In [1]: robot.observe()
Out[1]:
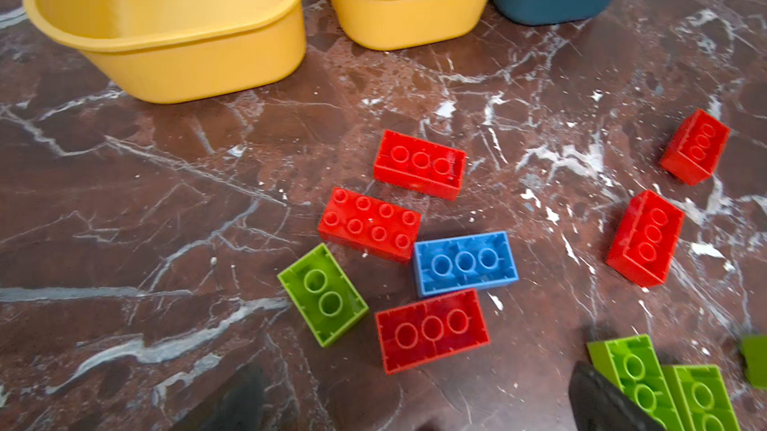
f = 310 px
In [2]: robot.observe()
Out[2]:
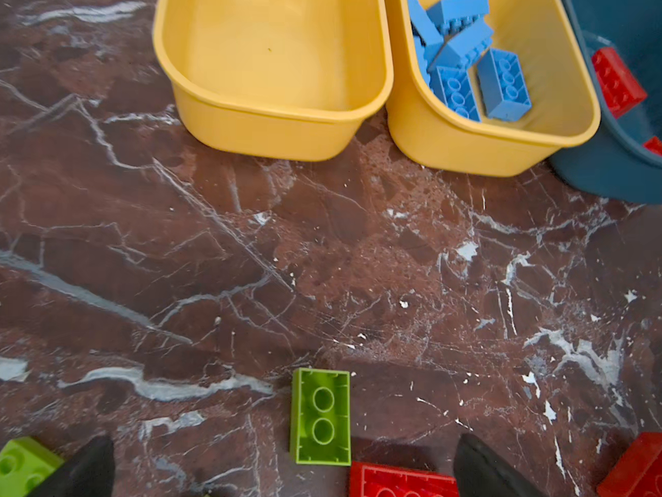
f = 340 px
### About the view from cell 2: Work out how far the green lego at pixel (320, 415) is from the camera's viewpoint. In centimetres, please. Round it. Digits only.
21

